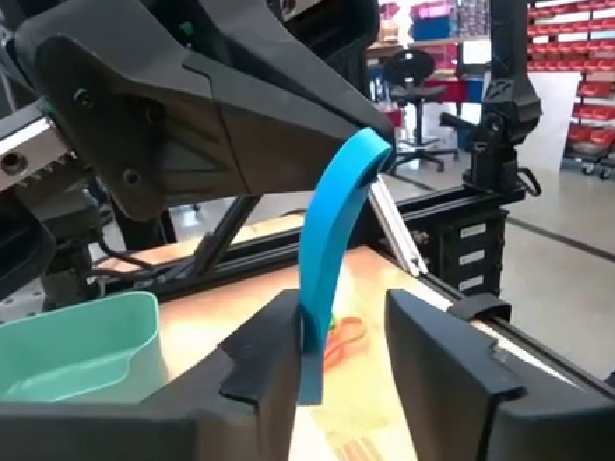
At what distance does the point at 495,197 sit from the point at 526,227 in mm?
2011

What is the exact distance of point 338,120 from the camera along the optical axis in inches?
3.65

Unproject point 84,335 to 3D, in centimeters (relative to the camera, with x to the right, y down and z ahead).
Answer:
(-20.3, 9.6, 40.7)

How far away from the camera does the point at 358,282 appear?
0.511 metres

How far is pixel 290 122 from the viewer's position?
94mm

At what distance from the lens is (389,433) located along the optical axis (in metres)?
0.309

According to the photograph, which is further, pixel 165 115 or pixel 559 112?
pixel 559 112

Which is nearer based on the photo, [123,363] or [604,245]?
[123,363]

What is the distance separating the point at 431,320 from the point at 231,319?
0.402 meters

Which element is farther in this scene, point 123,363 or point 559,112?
point 559,112

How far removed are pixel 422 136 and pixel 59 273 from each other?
3.804m

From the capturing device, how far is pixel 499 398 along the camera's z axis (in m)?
0.060

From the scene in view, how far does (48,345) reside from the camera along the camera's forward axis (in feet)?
1.307

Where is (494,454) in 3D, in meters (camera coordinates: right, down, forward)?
(0.026, 0.031, 0.062)

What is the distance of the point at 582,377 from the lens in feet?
1.109

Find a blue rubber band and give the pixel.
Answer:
[333,247]

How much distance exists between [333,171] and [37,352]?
1.347 ft

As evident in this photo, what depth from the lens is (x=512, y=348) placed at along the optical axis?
37.6 cm
